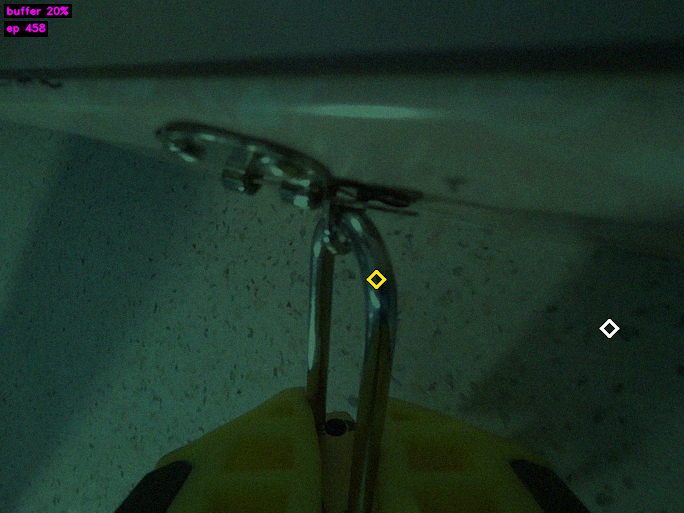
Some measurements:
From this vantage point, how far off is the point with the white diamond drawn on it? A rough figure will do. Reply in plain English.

That's 0.09 meters.

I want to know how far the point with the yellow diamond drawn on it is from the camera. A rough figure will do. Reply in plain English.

0.06 meters, roughly.

